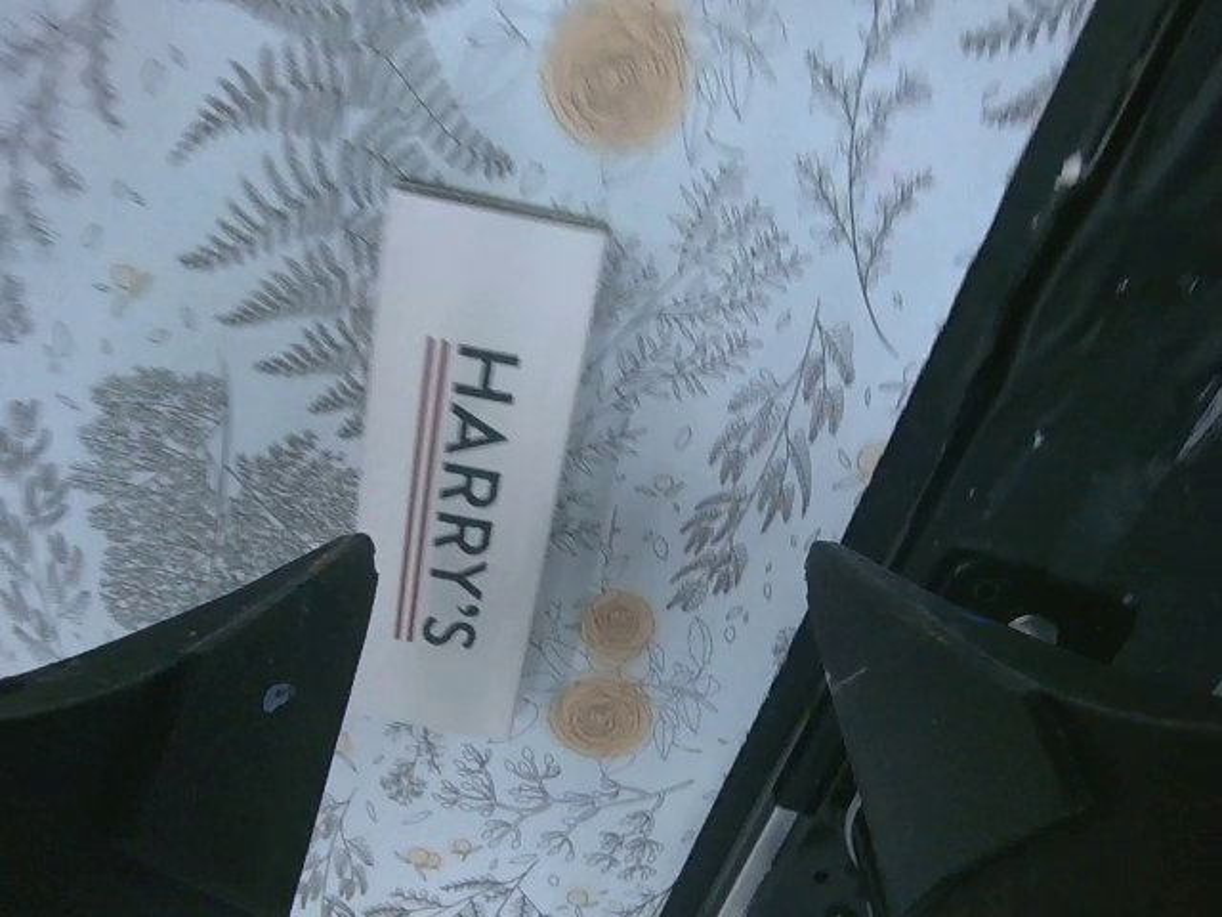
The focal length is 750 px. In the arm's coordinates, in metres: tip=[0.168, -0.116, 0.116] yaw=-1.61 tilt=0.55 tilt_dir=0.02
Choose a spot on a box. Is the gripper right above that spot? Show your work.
Box: at (489, 281)
Going straight down, the gripper lands at: (605, 426)
Offset right in the image: about -0.028 m
Offset up in the image: about 0.049 m
Image right, in the arm's axes = (cos(yaw), sin(yaw)) = (cos(-1.61), sin(-1.61)) = (-0.039, -0.999)
Image up, in the arm's axes = (-sin(yaw), cos(yaw)) = (0.999, -0.039)
Move = offset right * image right + offset up * image up = -0.028 * (-0.039, -0.999) + 0.049 * (0.999, -0.039) = (0.050, 0.026) m
Goal = tip + move = (0.168, -0.116) + (0.050, 0.026) = (0.218, -0.090) m
Distance to move = sqrt(0.050^2 + 0.026^2) = 0.056 m
Lined up (within 0.02 m)? 0.056 >= 0.02, so no
